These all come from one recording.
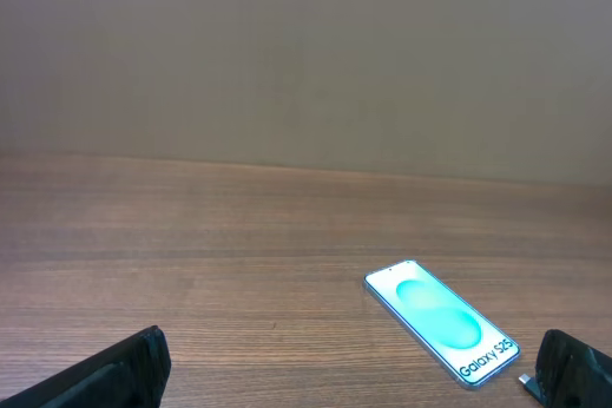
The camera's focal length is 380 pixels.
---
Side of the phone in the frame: right.
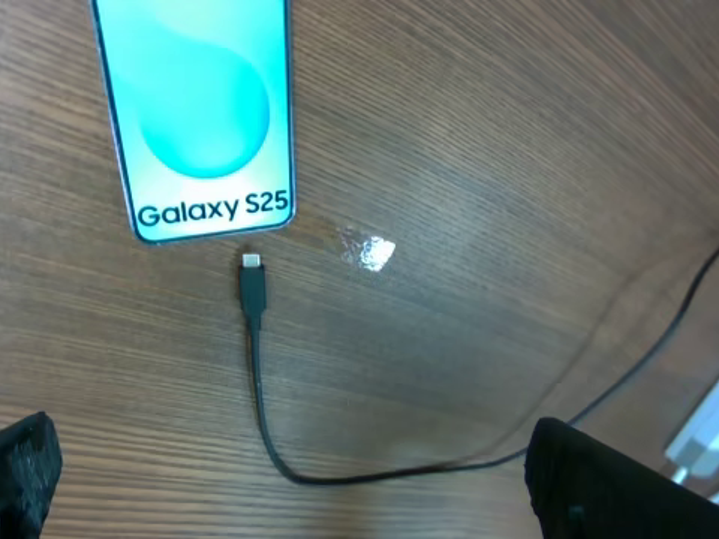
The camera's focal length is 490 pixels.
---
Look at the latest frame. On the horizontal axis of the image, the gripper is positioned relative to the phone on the right.
